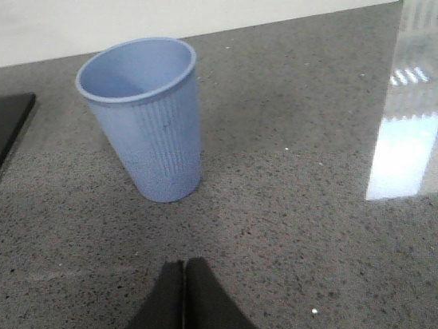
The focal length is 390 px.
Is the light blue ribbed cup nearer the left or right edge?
left
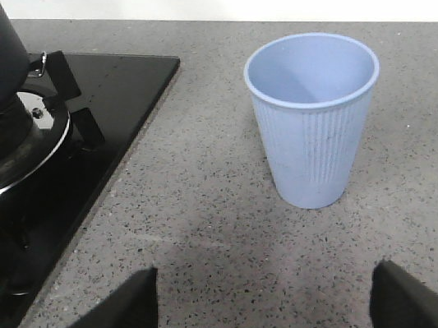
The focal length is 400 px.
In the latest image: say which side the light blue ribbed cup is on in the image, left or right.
right
